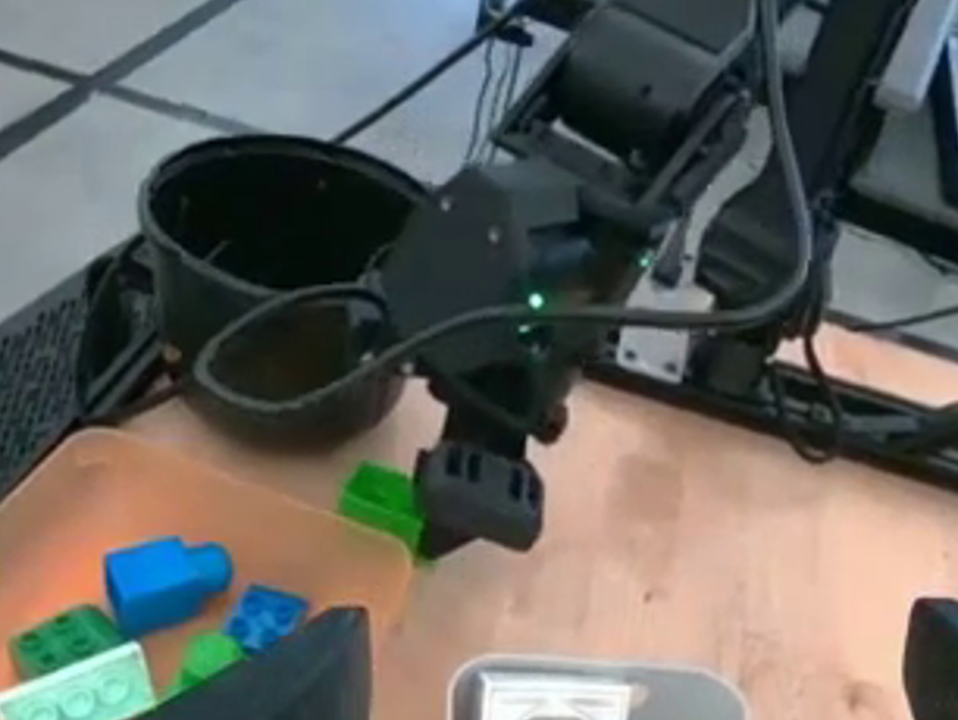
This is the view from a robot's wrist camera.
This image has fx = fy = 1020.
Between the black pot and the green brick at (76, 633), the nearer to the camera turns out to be the green brick.
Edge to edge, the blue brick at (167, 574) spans 5.9 cm.
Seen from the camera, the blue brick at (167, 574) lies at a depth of 49.6 cm.
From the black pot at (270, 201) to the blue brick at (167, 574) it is 26.5 cm.
